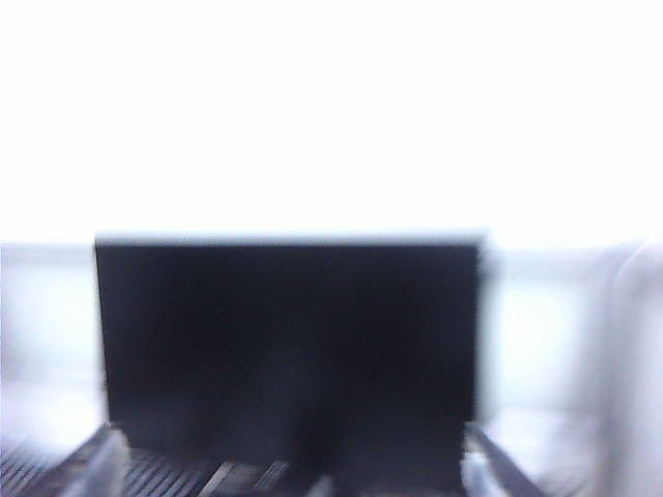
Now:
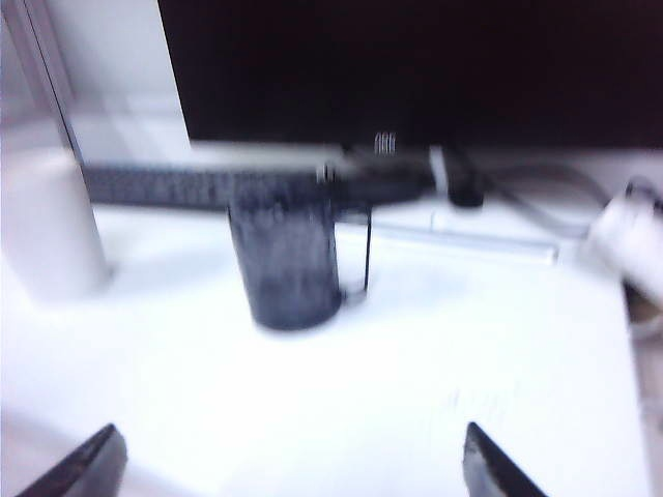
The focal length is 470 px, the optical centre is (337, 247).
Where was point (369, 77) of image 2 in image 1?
[267, 428]
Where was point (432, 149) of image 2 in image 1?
[314, 484]
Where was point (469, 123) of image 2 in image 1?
[340, 469]
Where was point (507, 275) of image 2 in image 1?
out of view
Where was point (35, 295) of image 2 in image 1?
out of view
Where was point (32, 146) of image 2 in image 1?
out of view
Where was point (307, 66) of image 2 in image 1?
[219, 413]
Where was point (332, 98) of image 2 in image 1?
[237, 438]
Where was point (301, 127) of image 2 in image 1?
[211, 456]
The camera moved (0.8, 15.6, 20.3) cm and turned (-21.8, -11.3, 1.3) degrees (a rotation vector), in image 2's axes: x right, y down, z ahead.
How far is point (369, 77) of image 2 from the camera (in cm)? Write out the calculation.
In image 1: (267, 428)
Lens distortion: small
Corrected for the turn = (267, 428) rotated by (21.8, 11.3, -1.3) degrees = (365, 240)
Disparity in y = 240 - 77 = 163 px
Pixels from centre = 240 - 247 = -7 px
Depth = (focal length * move down - pixels from centre * move ahead) / disparity = (470 * 15.6 - (-7) * 20.3) / 163 = (7332 - (-142.1)) / 163 = 7474.1 / 163 = 45.9 cm
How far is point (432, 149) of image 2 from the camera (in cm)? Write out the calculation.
In image 1: (314, 484)
Lens distortion: small
Corrected for the turn = (314, 484) rotated by (21.8, 11.3, -1.3) degrees = (409, 288)
Disparity in y = 288 - 149 = 139 px
Pixels from centre = 288 - 247 = 41 px
Depth = (focal length * move down - pixels from centre * move ahead) / disparity = (470 * 15.6 - 41 * 20.3) / 139 = (7332 - 832.3) / 139 = 6499.7 / 139 = 46.8 cm
